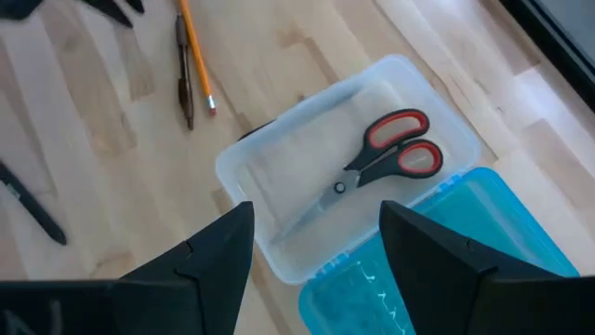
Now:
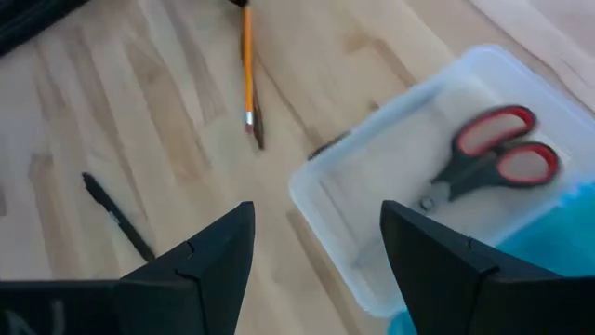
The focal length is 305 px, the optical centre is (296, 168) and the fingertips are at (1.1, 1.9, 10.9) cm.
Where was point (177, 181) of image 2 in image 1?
[95, 156]
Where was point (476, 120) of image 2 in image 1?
[384, 119]
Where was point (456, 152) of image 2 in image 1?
[366, 144]
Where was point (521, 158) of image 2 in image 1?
[416, 153]
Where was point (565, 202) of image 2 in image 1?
[443, 189]
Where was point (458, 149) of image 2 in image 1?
[368, 142]
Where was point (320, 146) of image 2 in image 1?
[249, 131]
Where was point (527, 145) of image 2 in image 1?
[421, 143]
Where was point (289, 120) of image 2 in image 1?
[220, 103]
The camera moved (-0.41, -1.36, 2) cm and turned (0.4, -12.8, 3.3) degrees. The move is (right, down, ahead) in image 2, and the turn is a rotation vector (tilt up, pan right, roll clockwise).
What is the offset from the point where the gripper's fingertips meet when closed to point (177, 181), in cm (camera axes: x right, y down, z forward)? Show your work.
Same point in image 1: (95, 156)
Lens distortion: small
With the camera's turn undone = (95, 156) rotated by (-0.4, 12.8, -3.3) degrees = (181, 168)
Parallax in y = 168 - 181 = -13 px
Pixels from centre = 168 - 168 = 0 px
Depth = (focal length * move down - pixels from centre * move ahead) / parallax = (305 * (-1.36) - 0 * 2) / (-13) = (-414.8 - 0) / (-13) = -414.8 / (-13) = 31.9 cm
Right of the camera: about -12.6 cm
Down from the camera: about 1.5 cm
Offset = (right, down, depth) - fingertips = (-12.6, 1.5, 31.9) - (1.1, 1.9, 10.9) = (-13.7, -0.4, 21.0) cm
Between the fingers? no
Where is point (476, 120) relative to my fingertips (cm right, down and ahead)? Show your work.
Same point in image 1: (384, 119)
Lens distortion: small, but the shift is too small to rely on once the turn is undone
Depth: about 26.3 cm
Right of the camera: about 15.7 cm
Down from the camera: about -4.2 cm
Offset = (right, down, depth) - fingertips = (15.7, -4.2, 26.3) - (1.1, 1.9, 10.9) = (14.6, -6.1, 15.4) cm
Between the fingers? no
